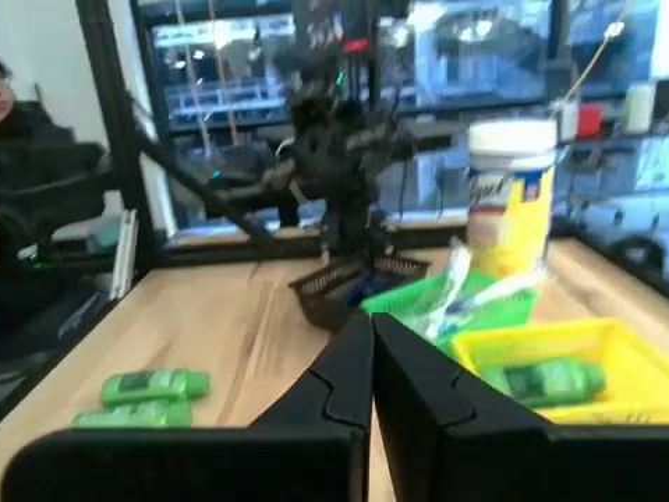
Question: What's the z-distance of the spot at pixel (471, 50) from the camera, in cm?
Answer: It's roughly 343.3cm from the lens.

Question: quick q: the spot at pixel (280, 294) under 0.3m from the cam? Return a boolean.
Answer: False

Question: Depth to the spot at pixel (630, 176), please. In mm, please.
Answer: I'd say 3631mm.

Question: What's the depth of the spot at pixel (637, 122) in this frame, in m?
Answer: Estimated at 2.457m.

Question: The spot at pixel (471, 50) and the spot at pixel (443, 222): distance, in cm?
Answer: Around 306.4cm, point to point.

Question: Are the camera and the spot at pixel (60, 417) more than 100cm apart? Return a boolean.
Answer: False

